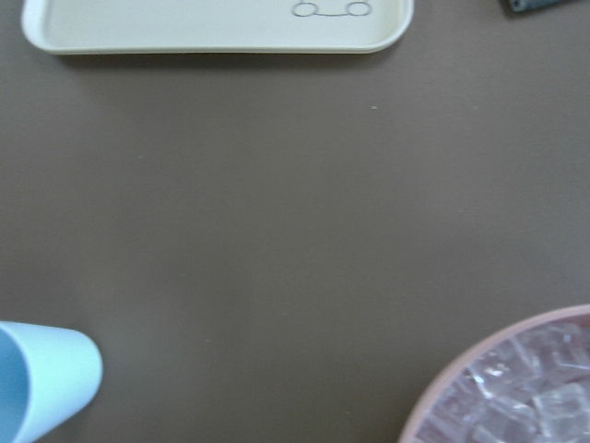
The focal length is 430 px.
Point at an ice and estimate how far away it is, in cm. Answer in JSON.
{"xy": [502, 369], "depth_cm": 20.5}
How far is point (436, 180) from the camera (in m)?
0.298
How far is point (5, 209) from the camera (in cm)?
32.5
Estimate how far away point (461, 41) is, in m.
0.315
